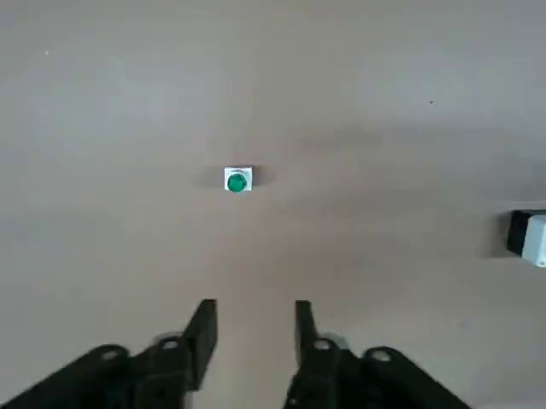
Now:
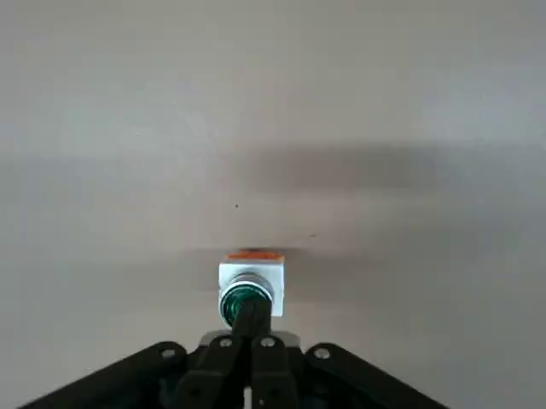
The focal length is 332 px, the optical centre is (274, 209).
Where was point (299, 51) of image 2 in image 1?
[255, 74]
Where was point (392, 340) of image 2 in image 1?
[305, 208]
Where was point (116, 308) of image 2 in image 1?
[174, 196]
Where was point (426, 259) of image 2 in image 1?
[318, 168]
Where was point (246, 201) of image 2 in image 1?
[234, 143]
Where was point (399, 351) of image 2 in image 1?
[309, 213]
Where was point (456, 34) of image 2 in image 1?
[325, 65]
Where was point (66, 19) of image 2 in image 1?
[149, 61]
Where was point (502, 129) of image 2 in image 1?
[348, 106]
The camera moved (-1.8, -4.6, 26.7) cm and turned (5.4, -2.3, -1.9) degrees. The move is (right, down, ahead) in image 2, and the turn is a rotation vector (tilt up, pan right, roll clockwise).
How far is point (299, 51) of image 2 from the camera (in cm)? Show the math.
Same point in image 1: (255, 74)
Lens distortion: small
With the camera's turn undone = (255, 74) rotated by (-5.4, 2.3, 1.9) degrees = (273, 109)
Disparity in y = 109 - 51 = 58 px
Pixels from centre = 109 - 209 = -100 px
Depth = (focal length * move down - pixels from centre * move ahead) / disparity = (332 * (-4.6) - (-100) * 26.7) / 58 = (-1527.2 - (-2670)) / 58 = 1142.8 / 58 = 19.7 cm
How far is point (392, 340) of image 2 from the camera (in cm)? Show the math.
Same point in image 1: (305, 208)
Lens distortion: small
With the camera's turn undone = (305, 208) rotated by (-5.4, 2.3, 1.9) degrees = (318, 241)
Disparity in y = 241 - 340 = -99 px
Pixels from centre = 241 - 209 = 32 px
Depth = (focal length * move down - pixels from centre * move ahead) / disparity = (332 * (-4.6) - 32 * 26.7) / (-99) = (-1527.2 - 854.4) / (-99) = -2381.6 / (-99) = 24.1 cm
